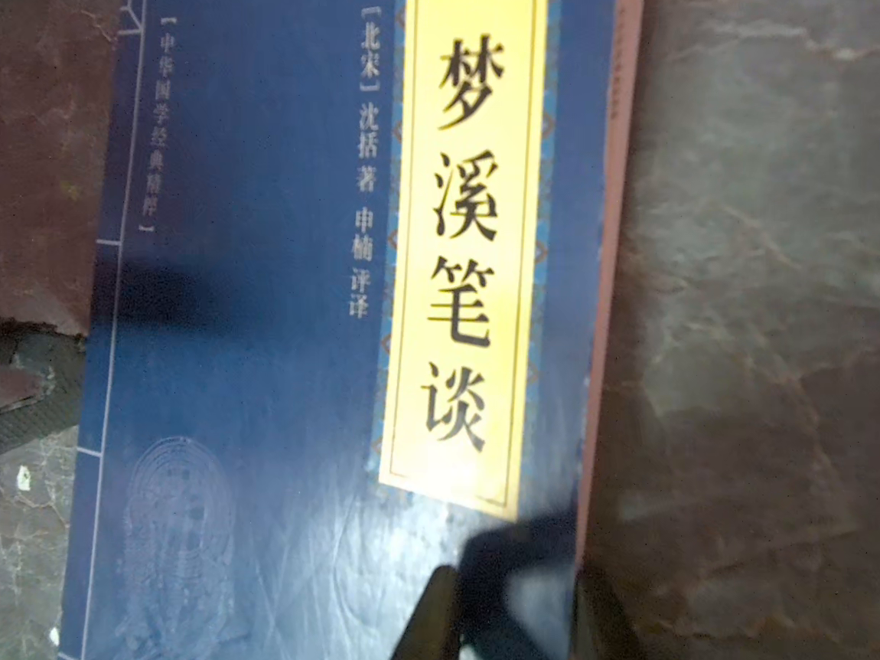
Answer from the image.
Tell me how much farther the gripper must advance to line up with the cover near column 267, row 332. 3.4 cm.
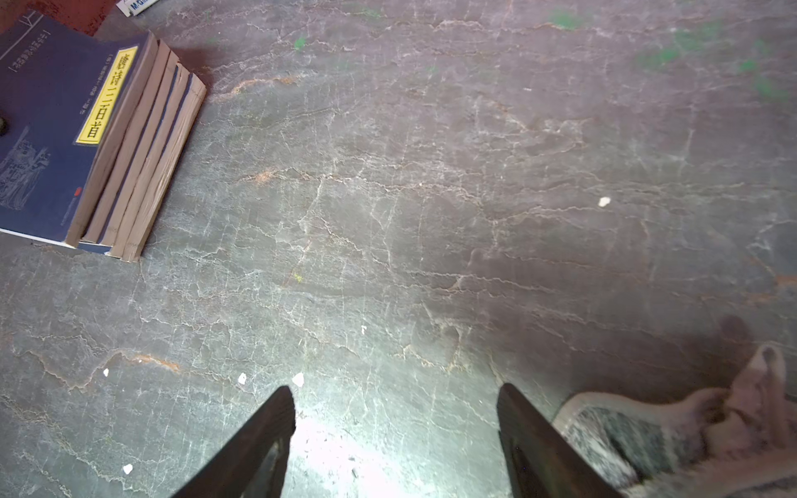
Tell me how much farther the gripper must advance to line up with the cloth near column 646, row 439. 2.3 cm.
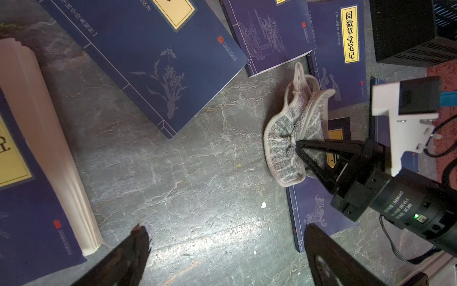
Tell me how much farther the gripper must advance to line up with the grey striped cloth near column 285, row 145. 15.0 cm.
